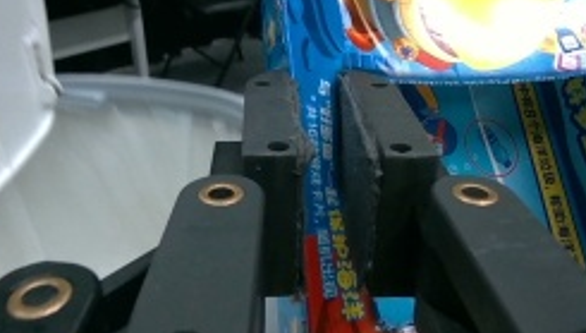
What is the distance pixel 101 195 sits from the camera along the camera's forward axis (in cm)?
30.5

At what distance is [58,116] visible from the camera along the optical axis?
0.900 feet

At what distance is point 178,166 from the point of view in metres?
0.291

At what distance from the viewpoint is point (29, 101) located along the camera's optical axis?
256 mm

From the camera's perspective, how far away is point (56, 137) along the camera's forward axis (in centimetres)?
28.2

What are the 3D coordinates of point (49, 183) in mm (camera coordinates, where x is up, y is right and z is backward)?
(-9, -138, -291)

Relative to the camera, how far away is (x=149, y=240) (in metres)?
0.323

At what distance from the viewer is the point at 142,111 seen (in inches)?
10.94

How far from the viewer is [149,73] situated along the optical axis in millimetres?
2360

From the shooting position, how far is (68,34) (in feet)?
6.431
